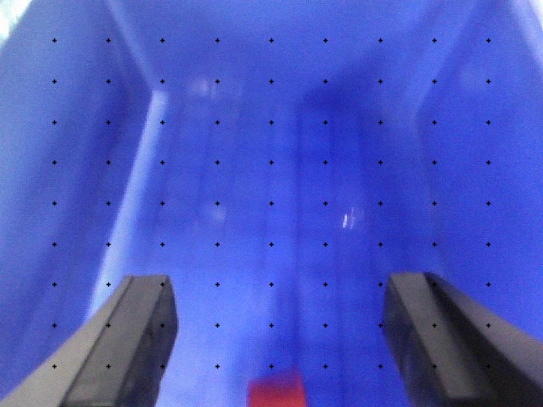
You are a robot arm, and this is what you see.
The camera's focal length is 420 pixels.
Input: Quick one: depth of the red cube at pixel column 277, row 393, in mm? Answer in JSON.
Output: {"value_mm": 277}
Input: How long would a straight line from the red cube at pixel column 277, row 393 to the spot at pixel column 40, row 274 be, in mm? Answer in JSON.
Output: {"value_mm": 180}
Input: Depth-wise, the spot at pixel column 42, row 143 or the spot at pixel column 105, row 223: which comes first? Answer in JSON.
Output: {"value": "spot at pixel column 42, row 143"}
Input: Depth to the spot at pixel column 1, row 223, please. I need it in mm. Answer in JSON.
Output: {"value_mm": 247}
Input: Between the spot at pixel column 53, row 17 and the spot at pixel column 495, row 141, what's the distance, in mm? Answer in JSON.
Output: {"value_mm": 323}
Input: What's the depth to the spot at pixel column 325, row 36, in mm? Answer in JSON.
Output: {"value_mm": 391}
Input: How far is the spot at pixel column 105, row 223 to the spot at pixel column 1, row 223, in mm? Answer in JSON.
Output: {"value_mm": 115}
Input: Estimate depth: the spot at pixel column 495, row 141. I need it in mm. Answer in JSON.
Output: {"value_mm": 303}
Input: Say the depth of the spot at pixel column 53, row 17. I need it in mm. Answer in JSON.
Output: {"value_mm": 293}
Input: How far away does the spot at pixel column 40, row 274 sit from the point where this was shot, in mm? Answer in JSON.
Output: {"value_mm": 291}
